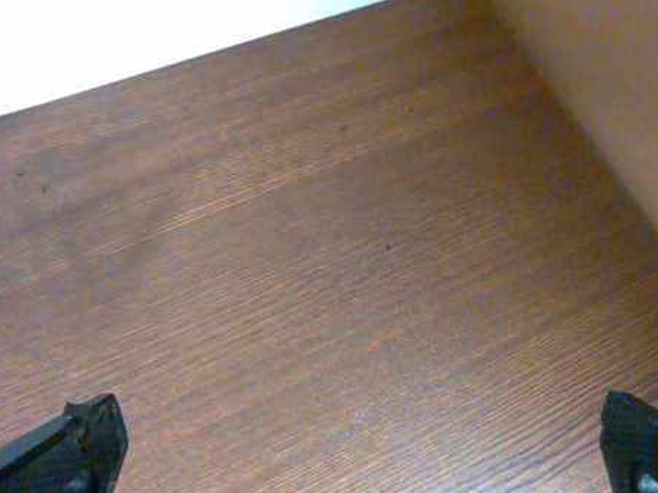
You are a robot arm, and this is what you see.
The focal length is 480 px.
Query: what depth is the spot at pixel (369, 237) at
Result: approximately 0.363 meters
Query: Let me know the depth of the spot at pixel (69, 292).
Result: approximately 0.339 meters
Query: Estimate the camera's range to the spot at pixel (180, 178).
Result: approximately 0.374 meters
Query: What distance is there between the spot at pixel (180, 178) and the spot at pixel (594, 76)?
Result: approximately 0.349 meters
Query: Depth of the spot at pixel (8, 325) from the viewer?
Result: approximately 0.329 meters
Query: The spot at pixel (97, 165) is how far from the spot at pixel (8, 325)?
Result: approximately 0.131 meters
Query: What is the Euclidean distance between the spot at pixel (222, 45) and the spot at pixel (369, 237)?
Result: approximately 0.216 meters
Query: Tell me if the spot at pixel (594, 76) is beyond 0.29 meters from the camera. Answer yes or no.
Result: yes
